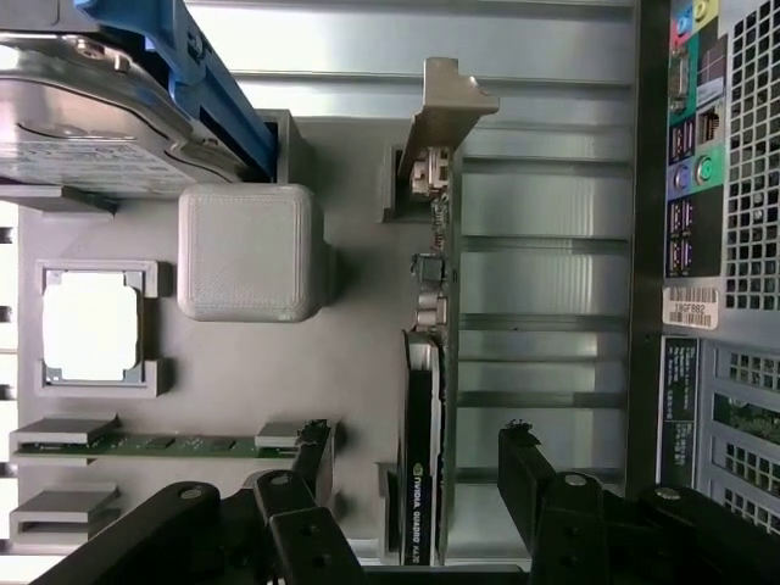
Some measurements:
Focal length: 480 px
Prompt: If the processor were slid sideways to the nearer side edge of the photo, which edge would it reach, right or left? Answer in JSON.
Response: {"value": "left"}

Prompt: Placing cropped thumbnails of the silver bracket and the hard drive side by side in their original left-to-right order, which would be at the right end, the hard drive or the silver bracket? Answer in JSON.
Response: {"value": "the silver bracket"}

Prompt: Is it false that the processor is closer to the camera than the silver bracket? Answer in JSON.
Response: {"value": "yes"}

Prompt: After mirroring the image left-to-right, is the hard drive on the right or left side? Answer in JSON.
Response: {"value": "right"}

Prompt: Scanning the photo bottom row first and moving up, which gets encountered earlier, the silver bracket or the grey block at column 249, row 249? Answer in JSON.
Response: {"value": "the grey block"}

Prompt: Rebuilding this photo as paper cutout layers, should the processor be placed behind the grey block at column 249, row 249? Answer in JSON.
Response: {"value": "yes"}

